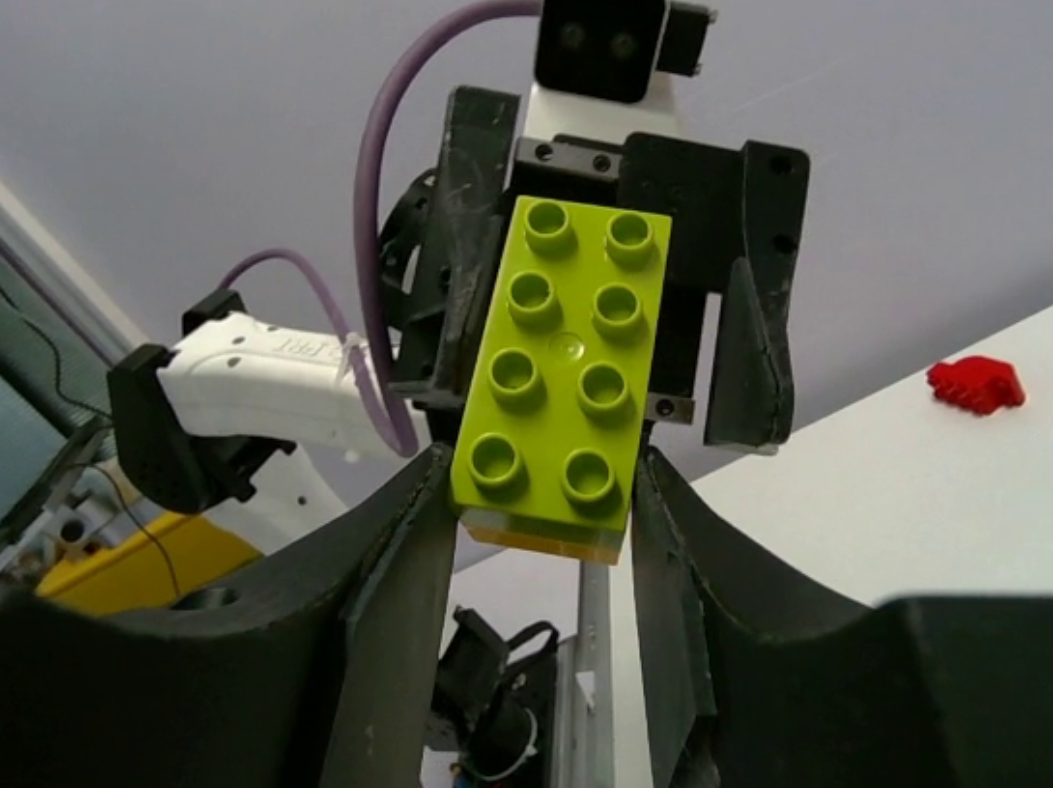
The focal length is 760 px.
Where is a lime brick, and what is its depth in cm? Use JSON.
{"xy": [549, 433], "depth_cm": 13.4}
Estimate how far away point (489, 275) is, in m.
0.19
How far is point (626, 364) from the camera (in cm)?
14.1
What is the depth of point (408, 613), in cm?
10.1
